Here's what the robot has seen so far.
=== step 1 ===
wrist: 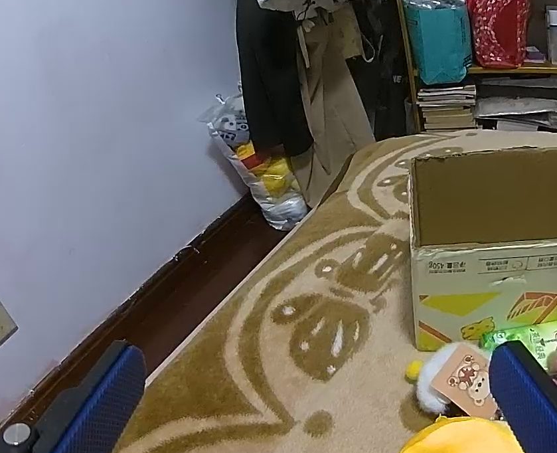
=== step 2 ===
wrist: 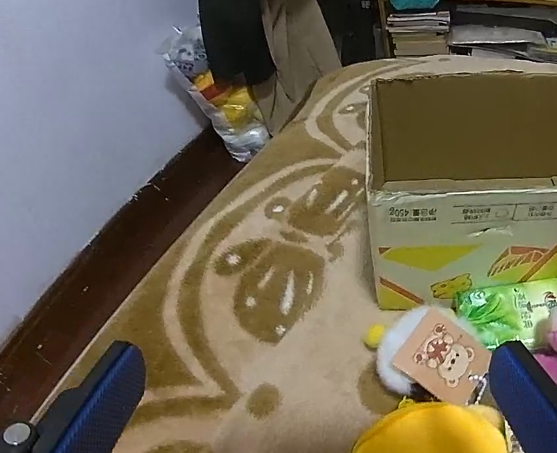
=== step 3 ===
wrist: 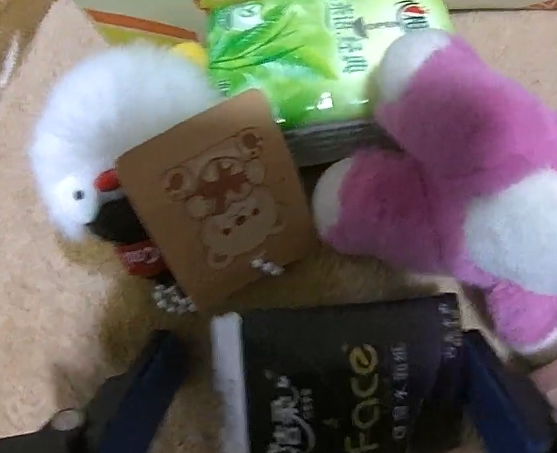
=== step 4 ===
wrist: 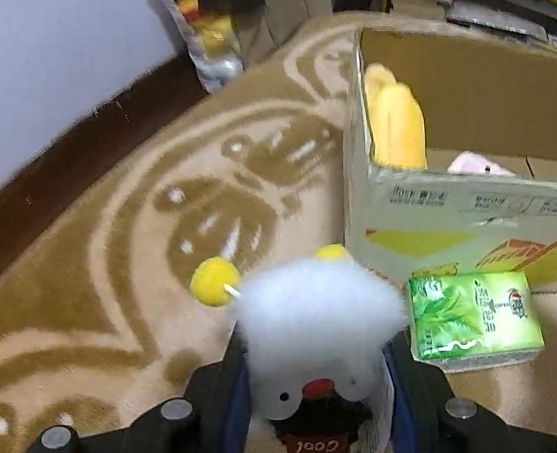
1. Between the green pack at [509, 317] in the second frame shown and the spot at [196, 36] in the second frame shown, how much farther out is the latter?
By about 905 mm.
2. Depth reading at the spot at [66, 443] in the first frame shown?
I'd say 64 mm.
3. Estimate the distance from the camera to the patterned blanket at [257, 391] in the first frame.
Maybe 336 mm.
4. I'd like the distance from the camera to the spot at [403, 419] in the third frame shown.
About 83 mm.
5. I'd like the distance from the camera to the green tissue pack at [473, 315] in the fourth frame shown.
It's about 200 mm away.
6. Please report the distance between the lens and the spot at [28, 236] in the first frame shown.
It's roughly 865 mm from the lens.
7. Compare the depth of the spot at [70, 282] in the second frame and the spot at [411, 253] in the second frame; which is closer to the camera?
The spot at [411, 253] in the second frame is in front.
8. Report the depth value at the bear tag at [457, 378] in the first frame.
Roughly 235 mm.
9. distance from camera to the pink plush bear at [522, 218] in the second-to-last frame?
74 mm from the camera.
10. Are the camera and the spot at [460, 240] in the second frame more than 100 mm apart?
Yes.
